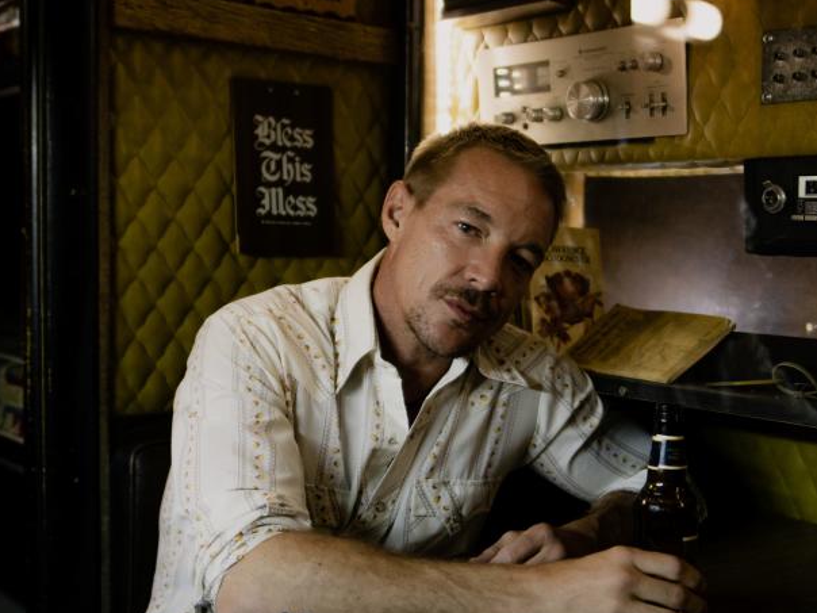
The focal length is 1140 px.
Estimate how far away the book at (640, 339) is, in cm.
221.9
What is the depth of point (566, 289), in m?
2.430
